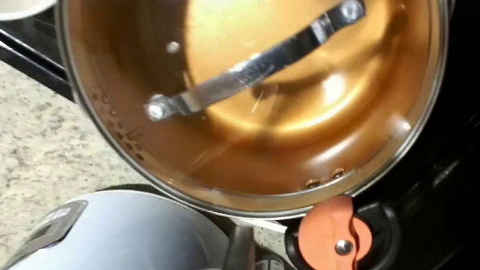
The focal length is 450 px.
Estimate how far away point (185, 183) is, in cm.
31.8
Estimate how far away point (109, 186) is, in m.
0.53
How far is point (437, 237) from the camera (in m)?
0.46
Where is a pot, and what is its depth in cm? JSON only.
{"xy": [255, 75], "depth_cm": 22.1}
